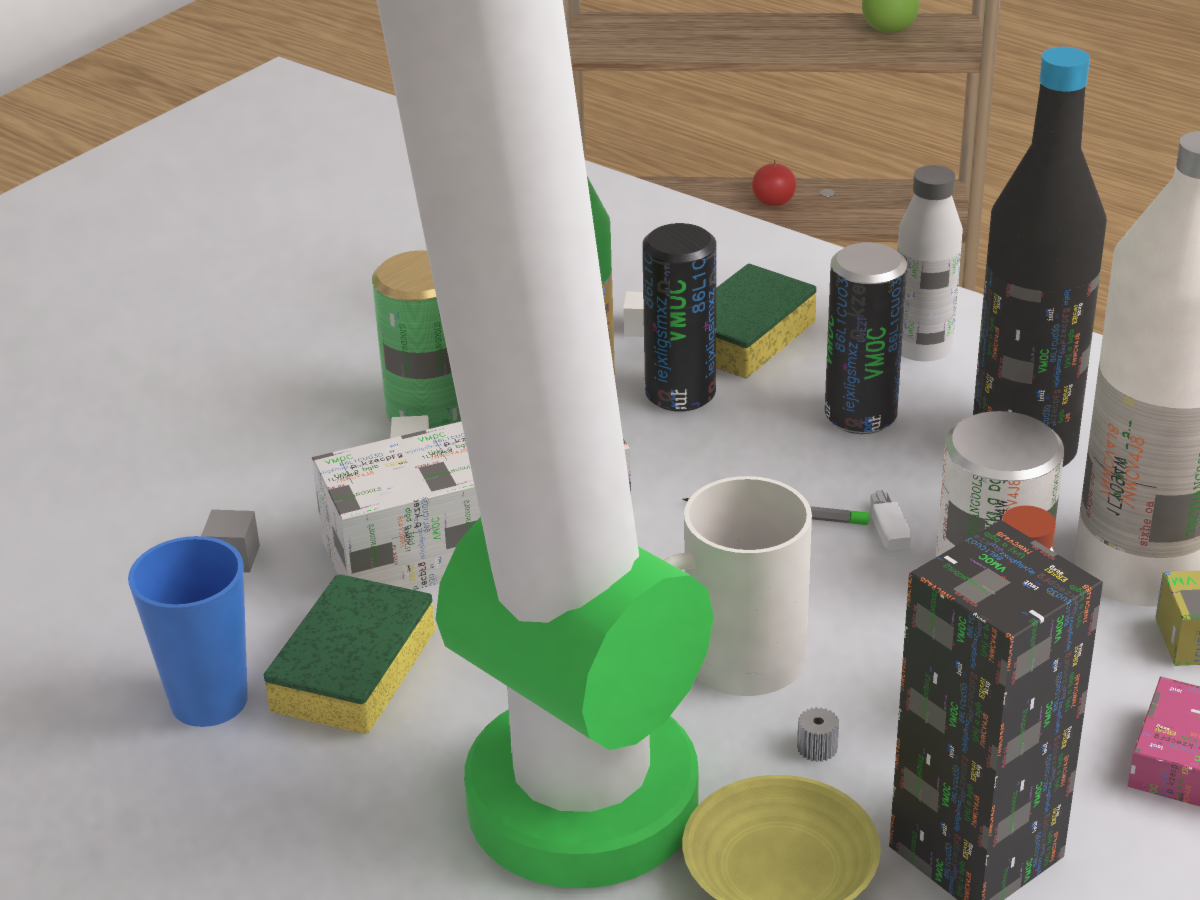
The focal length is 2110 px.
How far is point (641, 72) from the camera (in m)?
4.164
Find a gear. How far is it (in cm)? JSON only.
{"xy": [818, 734], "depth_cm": 124.2}
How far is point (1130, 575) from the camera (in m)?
1.353
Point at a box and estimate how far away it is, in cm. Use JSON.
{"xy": [991, 712], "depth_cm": 107.2}
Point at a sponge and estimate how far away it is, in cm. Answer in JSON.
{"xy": [759, 317], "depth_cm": 160.1}
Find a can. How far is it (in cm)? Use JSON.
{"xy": [864, 337], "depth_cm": 147.7}
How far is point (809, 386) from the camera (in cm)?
158.3
